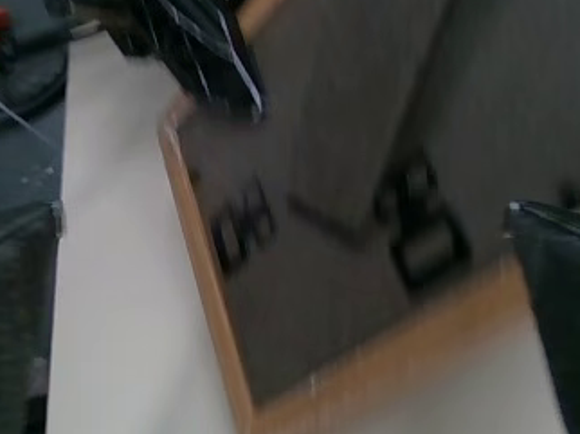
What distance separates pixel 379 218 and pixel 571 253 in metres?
0.094

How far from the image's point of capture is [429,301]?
0.163 metres

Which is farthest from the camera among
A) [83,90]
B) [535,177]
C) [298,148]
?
[83,90]

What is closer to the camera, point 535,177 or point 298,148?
point 535,177

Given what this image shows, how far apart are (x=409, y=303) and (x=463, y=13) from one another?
0.222 ft

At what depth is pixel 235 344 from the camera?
0.717 ft

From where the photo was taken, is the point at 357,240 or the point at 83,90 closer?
the point at 357,240

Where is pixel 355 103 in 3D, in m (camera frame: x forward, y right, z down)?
(0.184, 0.017, -0.030)

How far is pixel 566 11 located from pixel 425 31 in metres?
0.033

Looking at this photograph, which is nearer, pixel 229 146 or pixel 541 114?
pixel 541 114

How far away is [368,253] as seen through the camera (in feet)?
0.589

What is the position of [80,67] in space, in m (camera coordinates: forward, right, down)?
(0.378, -0.115, -0.082)

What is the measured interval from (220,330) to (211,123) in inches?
2.76

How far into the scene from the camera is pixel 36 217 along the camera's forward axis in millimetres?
94

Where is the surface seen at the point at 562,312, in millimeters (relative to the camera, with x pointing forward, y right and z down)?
(89, 33, 11)

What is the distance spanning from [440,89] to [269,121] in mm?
69

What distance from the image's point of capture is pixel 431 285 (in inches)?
6.42

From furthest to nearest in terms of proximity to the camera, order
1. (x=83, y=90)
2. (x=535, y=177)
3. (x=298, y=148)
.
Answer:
(x=83, y=90)
(x=298, y=148)
(x=535, y=177)

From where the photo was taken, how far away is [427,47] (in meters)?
0.166

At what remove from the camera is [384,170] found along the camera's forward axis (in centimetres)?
17.6

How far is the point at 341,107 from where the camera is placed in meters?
0.188

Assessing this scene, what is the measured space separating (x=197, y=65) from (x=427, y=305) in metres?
0.117

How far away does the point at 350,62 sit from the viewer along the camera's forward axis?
0.186 metres
